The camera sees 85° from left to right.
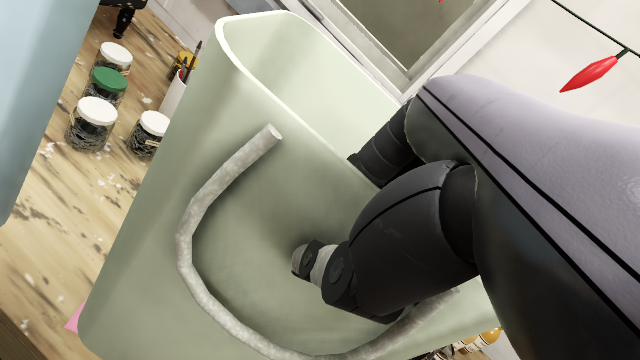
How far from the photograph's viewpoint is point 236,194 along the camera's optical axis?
0.534 ft

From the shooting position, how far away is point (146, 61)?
106.8 centimetres

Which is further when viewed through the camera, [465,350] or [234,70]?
[465,350]

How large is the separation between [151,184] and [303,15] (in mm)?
1136

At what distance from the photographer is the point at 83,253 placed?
601 mm

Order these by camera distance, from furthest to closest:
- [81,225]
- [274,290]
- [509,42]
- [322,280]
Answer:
[509,42]
[81,225]
[274,290]
[322,280]

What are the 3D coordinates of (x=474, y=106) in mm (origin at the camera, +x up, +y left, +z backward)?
(18, -38, -86)

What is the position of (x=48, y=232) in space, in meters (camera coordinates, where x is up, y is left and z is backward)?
(-0.088, 0.453, -0.587)

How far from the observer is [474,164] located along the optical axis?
7.3 centimetres

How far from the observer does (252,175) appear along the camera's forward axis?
0.155 metres

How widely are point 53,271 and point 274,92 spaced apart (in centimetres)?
52.8

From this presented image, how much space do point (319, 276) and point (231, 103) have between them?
0.246 feet

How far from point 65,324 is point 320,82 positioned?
0.543m

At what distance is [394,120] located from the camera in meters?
0.131

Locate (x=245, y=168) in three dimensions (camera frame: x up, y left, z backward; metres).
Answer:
(0.005, 0.031, -0.146)

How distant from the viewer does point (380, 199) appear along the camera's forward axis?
88 mm

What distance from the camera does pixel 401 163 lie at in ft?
0.445

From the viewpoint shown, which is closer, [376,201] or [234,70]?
[376,201]

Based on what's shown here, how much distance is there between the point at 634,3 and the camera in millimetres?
884

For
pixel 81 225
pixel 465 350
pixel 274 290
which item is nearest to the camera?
pixel 274 290

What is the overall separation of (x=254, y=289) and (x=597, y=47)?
1153 millimetres

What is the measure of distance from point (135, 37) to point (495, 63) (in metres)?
1.108

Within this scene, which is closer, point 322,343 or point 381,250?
point 381,250
